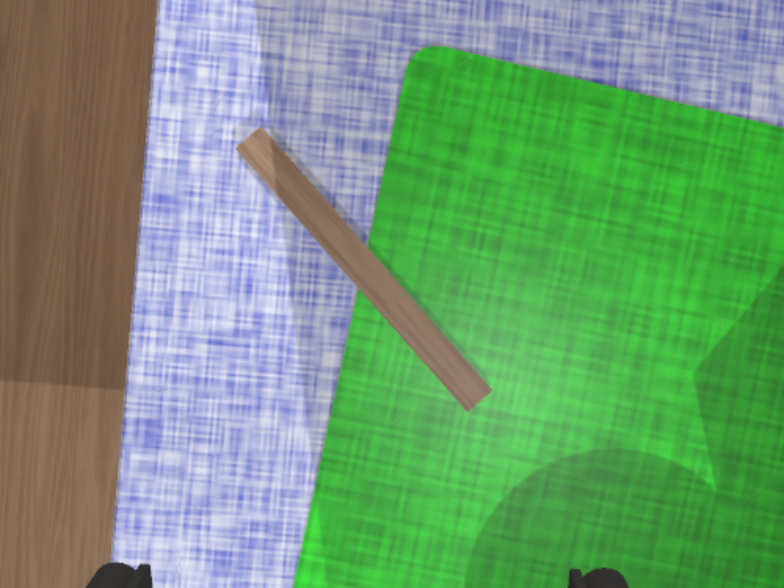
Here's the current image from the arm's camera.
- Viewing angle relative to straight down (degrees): 2°
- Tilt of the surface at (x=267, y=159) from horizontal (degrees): 0°
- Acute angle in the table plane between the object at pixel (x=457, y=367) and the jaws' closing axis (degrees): 48°
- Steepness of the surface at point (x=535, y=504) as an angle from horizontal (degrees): 0°
